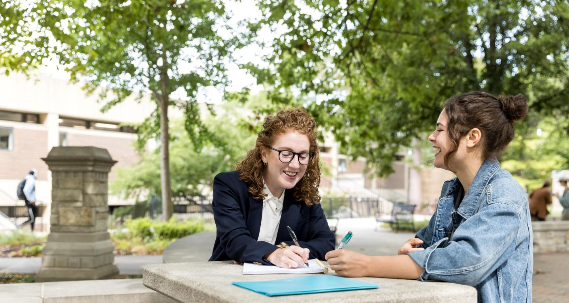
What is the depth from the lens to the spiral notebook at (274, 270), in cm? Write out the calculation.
Edge pixels: (242, 271), (326, 266)
Real size parallel to the image plane ≈ 35.8 cm
Size in the image = √((326 - 242)² + (271 - 266)²) = 84 px
Focal length ≈ 500 px
Depth = focal length × real size / size in the image = 500 × 35.8 / 84 = 213.1 cm
